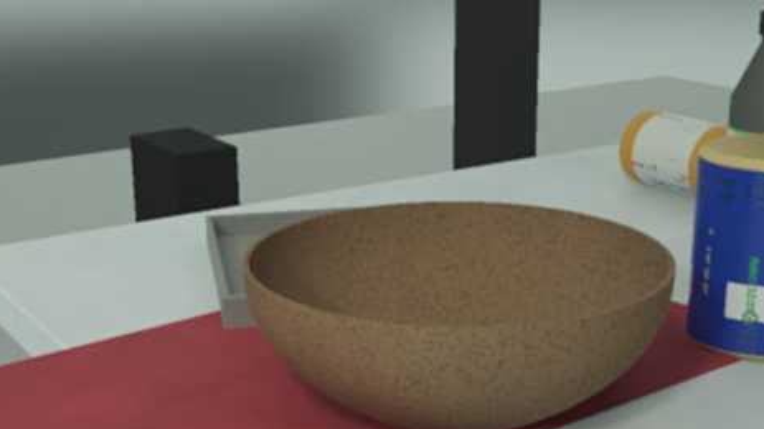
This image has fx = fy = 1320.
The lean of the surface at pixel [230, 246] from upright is 90°.
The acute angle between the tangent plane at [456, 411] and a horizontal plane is 48°.
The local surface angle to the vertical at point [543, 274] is 31°.
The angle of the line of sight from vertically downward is 75°.
